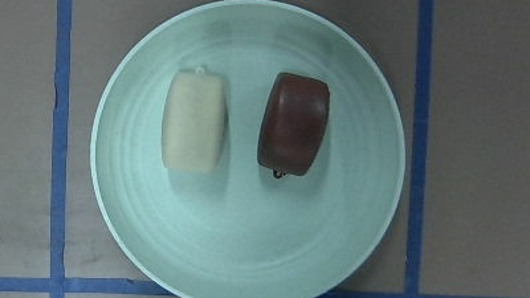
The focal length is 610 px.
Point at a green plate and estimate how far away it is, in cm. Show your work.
Position in the image: (233, 239)
Opposite edges: (90, 154), (404, 154)
Size in pixels = 404 - 90 = 314 px
True size: about 20.1 cm
Depth = focal length * true size / size in pixels = 610 * 20.1 / 314 = 39.0 cm
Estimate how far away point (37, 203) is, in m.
0.423
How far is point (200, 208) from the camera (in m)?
0.418
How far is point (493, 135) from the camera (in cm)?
41.4
